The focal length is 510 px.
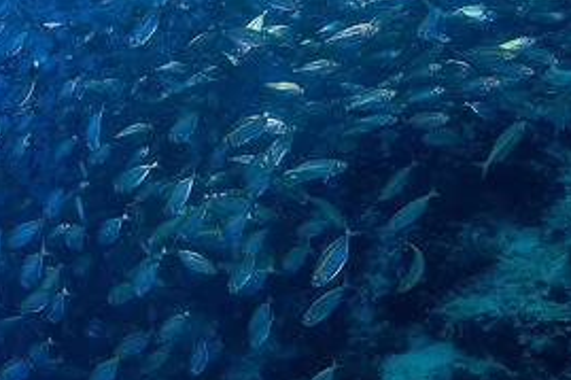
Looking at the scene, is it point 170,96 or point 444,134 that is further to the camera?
point 170,96

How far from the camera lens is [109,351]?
36.3 ft

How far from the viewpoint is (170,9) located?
390 inches

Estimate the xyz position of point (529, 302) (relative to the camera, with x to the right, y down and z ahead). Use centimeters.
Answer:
(265, 125, 584)

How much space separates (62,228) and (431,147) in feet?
18.4

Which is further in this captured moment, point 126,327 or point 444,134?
point 126,327

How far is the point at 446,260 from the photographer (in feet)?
22.1

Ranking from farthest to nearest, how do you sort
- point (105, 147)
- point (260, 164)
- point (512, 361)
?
1. point (105, 147)
2. point (260, 164)
3. point (512, 361)

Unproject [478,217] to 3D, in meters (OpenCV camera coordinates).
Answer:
(2.54, 0.38, 7.07)

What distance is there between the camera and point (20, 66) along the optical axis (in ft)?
47.0

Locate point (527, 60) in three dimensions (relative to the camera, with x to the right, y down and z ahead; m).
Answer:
(3.42, -1.84, 7.68)

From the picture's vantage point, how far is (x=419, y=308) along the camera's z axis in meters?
6.96

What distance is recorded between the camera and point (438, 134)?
6825 mm

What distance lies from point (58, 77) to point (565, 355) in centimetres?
1159

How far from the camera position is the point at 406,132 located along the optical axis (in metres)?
8.05

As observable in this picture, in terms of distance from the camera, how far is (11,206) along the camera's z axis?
10.9 meters

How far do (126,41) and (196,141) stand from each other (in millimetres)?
3207

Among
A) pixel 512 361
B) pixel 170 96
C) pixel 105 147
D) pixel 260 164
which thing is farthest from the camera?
pixel 170 96

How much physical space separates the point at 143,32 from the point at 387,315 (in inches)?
204

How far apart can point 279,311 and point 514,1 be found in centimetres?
605

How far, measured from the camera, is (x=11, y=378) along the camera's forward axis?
23.5 feet

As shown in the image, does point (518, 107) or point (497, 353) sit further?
point (518, 107)

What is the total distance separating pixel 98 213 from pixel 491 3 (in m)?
7.92
